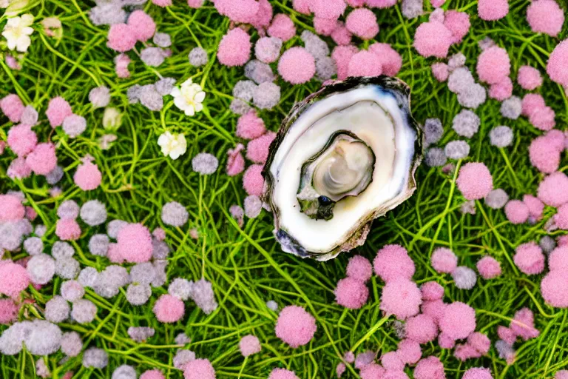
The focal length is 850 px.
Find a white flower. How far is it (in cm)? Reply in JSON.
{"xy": [188, 97], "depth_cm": 40.5}
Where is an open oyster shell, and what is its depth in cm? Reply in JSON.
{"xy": [341, 165], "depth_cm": 38.4}
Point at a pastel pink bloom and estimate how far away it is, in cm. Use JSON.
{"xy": [295, 326], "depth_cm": 39.4}
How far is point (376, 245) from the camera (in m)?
0.41
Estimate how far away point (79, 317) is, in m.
0.40
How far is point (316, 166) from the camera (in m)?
0.39
